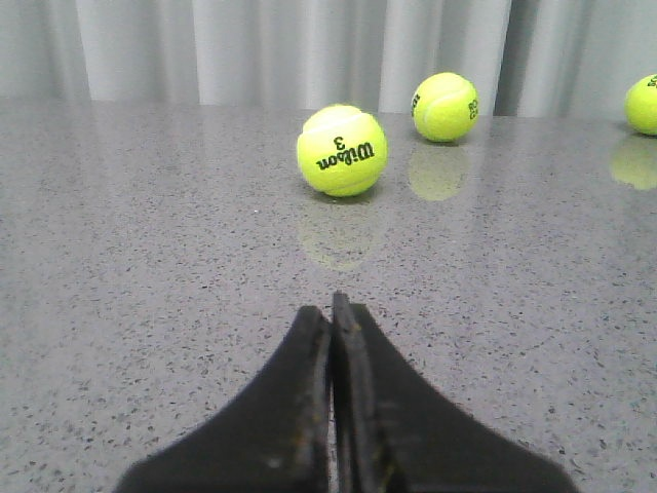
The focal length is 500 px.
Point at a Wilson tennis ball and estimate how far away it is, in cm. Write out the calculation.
Position in the image: (642, 95)
Edge pixels: (640, 79), (640, 131)
Size in pixels = 131 − 79 = 52 px
Actual size ≈ 5.6 cm
Distance = focal length × actual size ÷ size in pixels = 500 × 5.6 ÷ 52 = 53.8 cm
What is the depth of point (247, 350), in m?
0.224
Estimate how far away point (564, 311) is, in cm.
25.6
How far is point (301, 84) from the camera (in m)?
0.635
